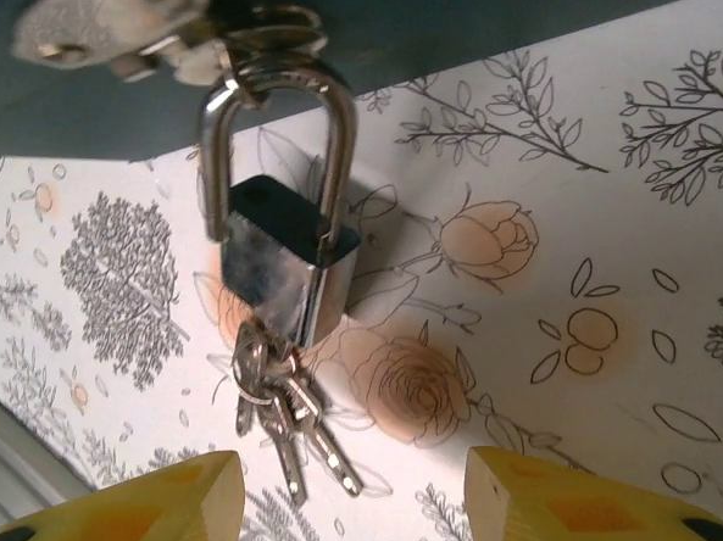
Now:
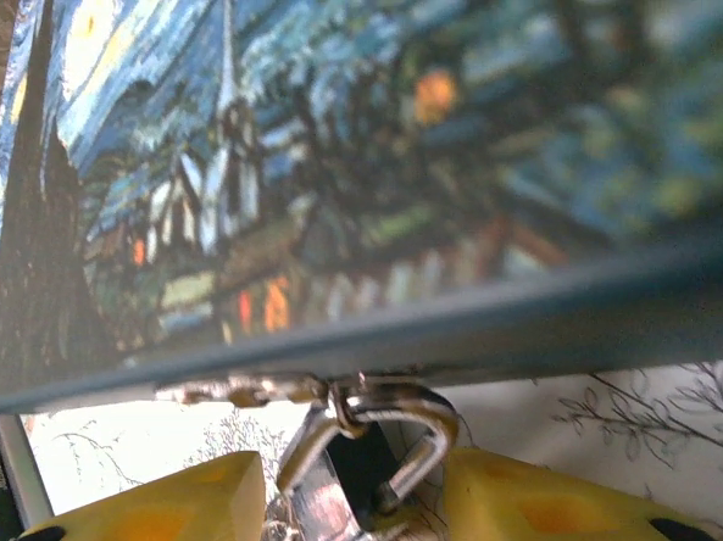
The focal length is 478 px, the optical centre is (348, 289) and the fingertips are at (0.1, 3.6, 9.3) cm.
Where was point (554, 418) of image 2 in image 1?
[397, 142]
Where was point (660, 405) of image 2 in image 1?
[479, 113]
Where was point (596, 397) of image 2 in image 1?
[430, 116]
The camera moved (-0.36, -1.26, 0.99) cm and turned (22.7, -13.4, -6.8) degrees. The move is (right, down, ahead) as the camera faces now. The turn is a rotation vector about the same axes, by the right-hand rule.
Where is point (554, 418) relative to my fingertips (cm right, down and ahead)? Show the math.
Same point in image 1: (397, 142)
Lens distortion: small
Corrected for the turn = (397, 142) rotated by (-22.7, 13.4, 6.8) degrees = (518, 347)
Shift in y = 347 - 418 = -71 px
Pixels from centre = 347 - 289 = 58 px
Depth = (focal length * move down - pixels from centre * move ahead) / shift = (478 * (-1.26) - 58 * 0.99) / (-71) = (-602.28 - 57.42) / (-71) = -659.7 / (-71) = 9.3 cm
Right of the camera = (x - centre x) * depth / focal length = (554 - 348) * 9.3 / 478 = 4.0 cm
Down from the camera = (y - centre y) * depth / focal length = (418 - 289) * 9.3 / 478 = 2.5 cm
Offset = (right, down, depth) - fingertips = (4.0, 2.5, 9.3) - (0.1, 3.6, 9.3) = (3.9, -1.1, 0.0) cm
Would the fingertips close on that exact spot? maybe
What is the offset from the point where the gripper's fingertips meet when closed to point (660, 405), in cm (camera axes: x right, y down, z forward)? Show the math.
Same point in image 1: (479, 113)
Lens distortion: small
Corrected for the turn = (479, 113) rotated by (-22.7, 13.4, 6.8) degrees = (609, 327)
Shift in y = 327 - 405 = -78 px
Pixels from centre = 327 - 289 = 38 px
Depth = (focal length * move down - pixels from centre * move ahead) / shift = (478 * (-1.26) - 38 * 0.99) / (-78) = (-602.28 - 37.62) / (-78) = -639.9 / (-78) = 8.2 cm
Right of the camera = (x - centre x) * depth / focal length = (660 - 348) * 8.2 / 478 = 5.4 cm
Down from the camera = (y - centre y) * depth / focal length = (405 - 289) * 8.2 / 478 = 2.0 cm
Offset = (right, down, depth) - fingertips = (5.4, 2.0, 8.2) - (0.1, 3.6, 9.3) = (5.3, -1.6, -1.1) cm
Would the fingertips close on that exact spot? no
